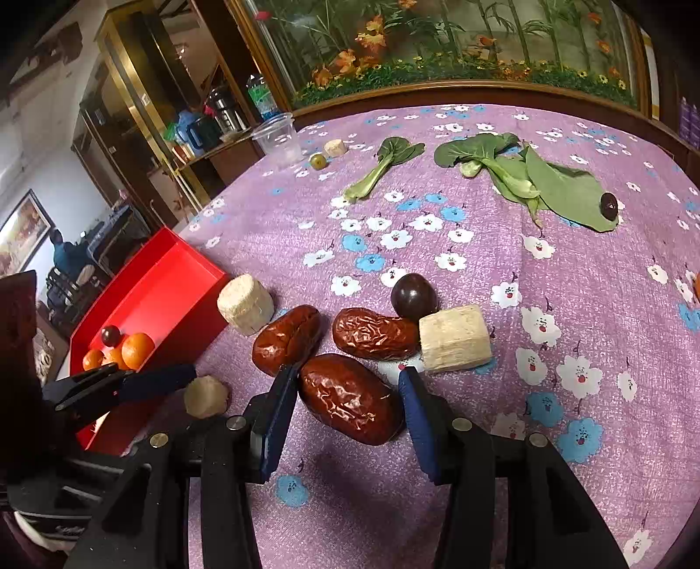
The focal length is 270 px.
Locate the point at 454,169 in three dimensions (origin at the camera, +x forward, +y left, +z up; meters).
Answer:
(0.240, -0.113, 0.138)

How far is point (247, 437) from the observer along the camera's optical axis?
74mm

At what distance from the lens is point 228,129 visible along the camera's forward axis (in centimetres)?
137.6

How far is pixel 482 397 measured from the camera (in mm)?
108

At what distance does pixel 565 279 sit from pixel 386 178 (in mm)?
205

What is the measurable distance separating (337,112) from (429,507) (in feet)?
4.608

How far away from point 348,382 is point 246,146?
1533 millimetres

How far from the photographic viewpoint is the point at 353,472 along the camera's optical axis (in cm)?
10.6

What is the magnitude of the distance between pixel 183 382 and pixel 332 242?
0.513 feet

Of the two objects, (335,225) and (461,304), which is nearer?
(461,304)

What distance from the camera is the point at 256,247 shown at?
25.5cm

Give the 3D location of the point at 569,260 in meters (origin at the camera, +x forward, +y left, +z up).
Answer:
(0.133, -0.150, 0.028)

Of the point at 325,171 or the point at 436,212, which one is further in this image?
the point at 325,171

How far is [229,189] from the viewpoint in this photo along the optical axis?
1.393 feet

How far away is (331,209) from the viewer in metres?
0.255

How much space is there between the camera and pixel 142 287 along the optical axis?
293 millimetres

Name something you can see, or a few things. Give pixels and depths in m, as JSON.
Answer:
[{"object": "red tray", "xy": [171, 279], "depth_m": 0.275}]

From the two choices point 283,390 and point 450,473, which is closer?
point 450,473
